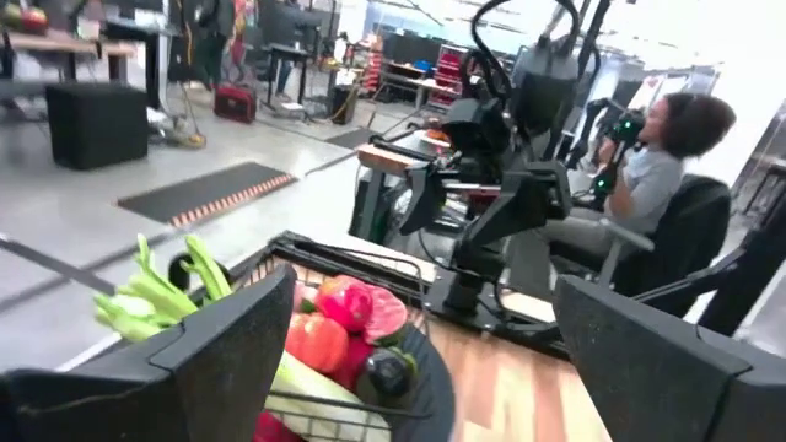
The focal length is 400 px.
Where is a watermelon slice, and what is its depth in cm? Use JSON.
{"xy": [386, 324], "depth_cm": 48.4}
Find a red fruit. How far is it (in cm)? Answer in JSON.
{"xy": [345, 305], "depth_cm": 46.3}
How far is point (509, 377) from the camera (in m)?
0.600
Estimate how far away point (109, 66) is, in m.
3.328
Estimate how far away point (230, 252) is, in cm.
232.5
